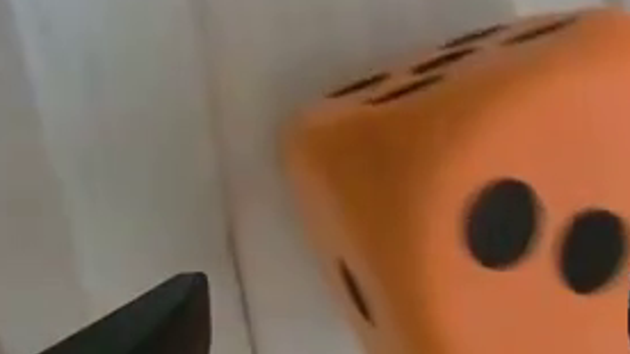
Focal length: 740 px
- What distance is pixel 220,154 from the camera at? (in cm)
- About 20.4 centimeters
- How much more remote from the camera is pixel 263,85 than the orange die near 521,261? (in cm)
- About 6.5 centimeters
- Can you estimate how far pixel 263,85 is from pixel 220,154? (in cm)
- About 2.2 centimeters
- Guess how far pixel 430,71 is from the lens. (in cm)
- About 16.4 centimeters
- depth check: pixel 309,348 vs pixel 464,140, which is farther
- Pixel 309,348
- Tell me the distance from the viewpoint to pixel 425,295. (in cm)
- About 13.7 centimeters
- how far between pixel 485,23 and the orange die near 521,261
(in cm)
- About 10.0 centimeters
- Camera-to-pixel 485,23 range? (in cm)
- About 21.7 centimeters
